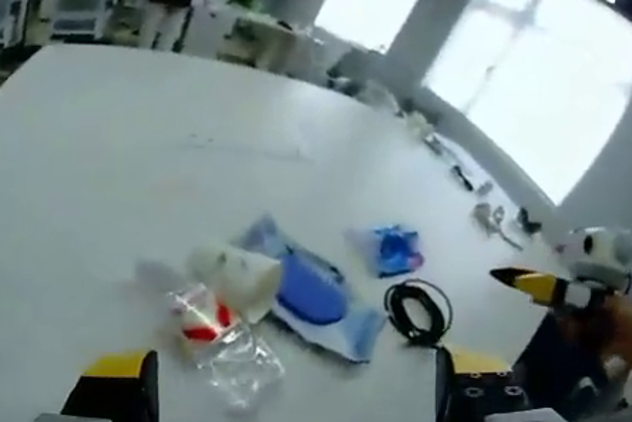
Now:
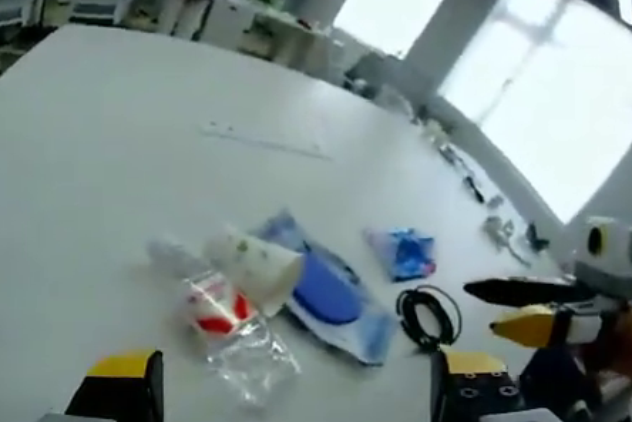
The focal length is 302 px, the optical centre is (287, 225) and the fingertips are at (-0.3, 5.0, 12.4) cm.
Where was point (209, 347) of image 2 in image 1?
[195, 355]
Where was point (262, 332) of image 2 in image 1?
[246, 338]
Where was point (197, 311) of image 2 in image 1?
[182, 322]
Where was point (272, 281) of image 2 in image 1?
[251, 290]
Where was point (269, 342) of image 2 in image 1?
[253, 348]
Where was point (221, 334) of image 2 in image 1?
[206, 342]
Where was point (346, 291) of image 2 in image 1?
[331, 291]
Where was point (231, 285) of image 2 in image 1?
[213, 296]
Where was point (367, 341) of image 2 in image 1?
[354, 339]
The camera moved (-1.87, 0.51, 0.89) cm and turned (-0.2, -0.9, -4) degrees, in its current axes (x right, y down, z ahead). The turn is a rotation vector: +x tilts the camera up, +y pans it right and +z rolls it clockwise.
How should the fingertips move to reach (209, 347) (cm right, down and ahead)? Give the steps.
Match in image 1: (195, 355)
Lens distortion: too large to triangulate
Estimated depth ~ 22.6 cm
Right of the camera ~ -6.4 cm
Down from the camera ~ 9.9 cm
From the fingertips = (right, down, depth) - fingertips = (-6.4, 9.9, 22.6) - (-0.3, 5.0, 12.4) = (-6.1, 4.9, 10.2) cm
Between the fingers? no
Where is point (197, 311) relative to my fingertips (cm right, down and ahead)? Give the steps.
Match in image 1: (182, 322)
Lens distortion: too large to triangulate
Estimated depth ~ 22.2 cm
Right of the camera ~ -7.1 cm
Down from the camera ~ 6.7 cm
From the fingertips = (right, down, depth) - fingertips = (-7.1, 6.7, 22.2) - (-0.3, 5.0, 12.4) = (-6.8, 1.7, 9.8) cm
Between the fingers? no
